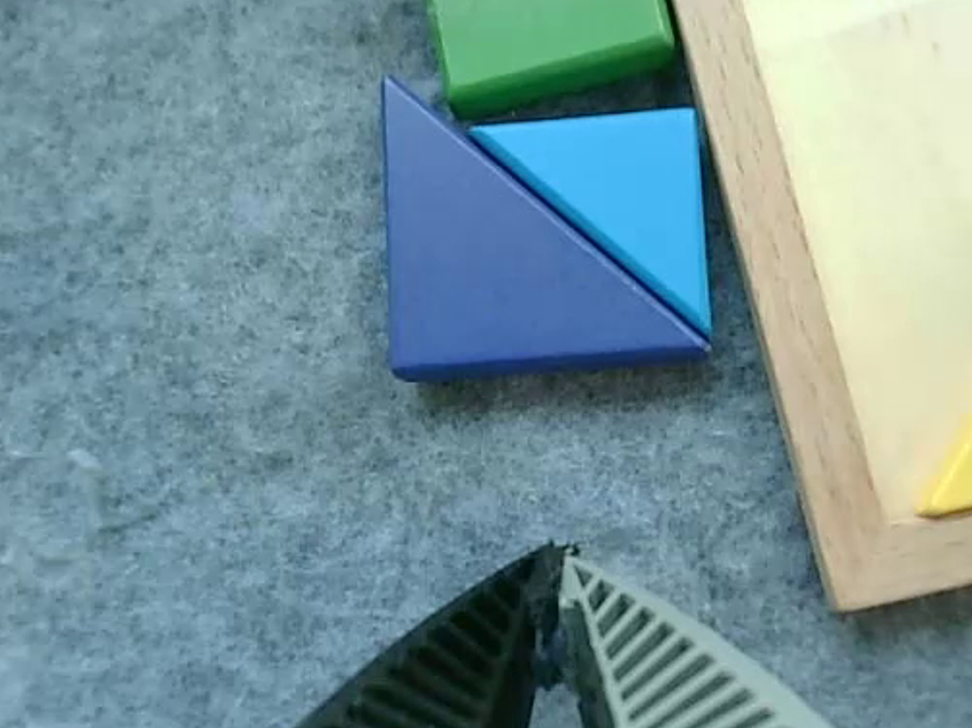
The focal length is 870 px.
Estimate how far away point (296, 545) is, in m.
0.14
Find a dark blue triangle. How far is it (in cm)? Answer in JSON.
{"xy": [480, 271], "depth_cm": 12.7}
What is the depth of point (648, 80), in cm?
13.5
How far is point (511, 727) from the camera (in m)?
0.10
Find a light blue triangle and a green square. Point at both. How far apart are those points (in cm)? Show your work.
Light blue triangle: pixel (634, 184), depth ≈ 12.6 cm
Green square: pixel (549, 28), depth ≈ 12.9 cm
Gap across the image ≈ 2.7 cm
Depth gap = 12.9 - 12.6 = 0.3 cm
Distance = √(gap across the image² + depth gap²) = √(2.7² + 0.3²) = 2.7 cm
